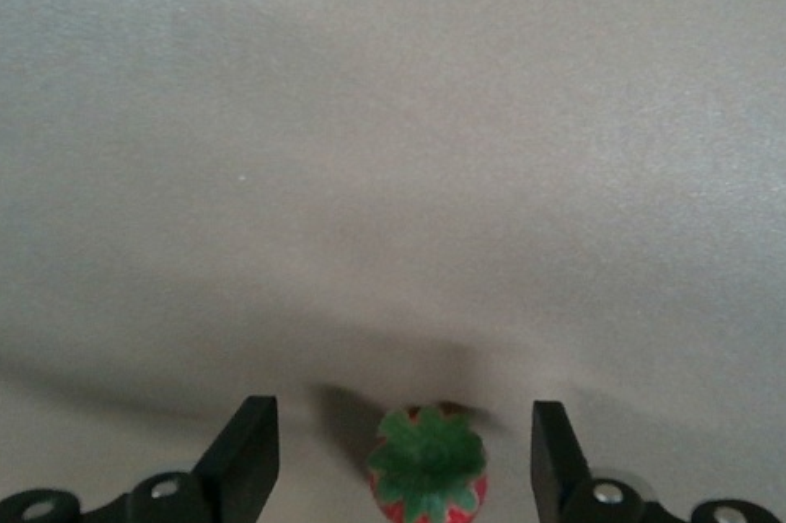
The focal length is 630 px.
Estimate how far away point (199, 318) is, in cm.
16.7
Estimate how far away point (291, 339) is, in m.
0.169
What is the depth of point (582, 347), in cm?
17.3
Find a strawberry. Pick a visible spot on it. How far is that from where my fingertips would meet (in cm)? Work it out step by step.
Where the fingertips would meet: at (404, 451), depth ~ 16.4 cm
Strawberry: at (426, 465), depth ~ 15.2 cm
Forward = object depth - fingertip depth = 15.2 - 16.4 = -1.2 cm
Right of the fingertips ~ 0.6 cm
Down from the fingertips ~ -0.1 cm
Distance = sqrt(forward**2 + right**2 + down**2) = sqrt((-1.2)**2 + 0.6**2 + (-0.1)**2) = 1.3 cm
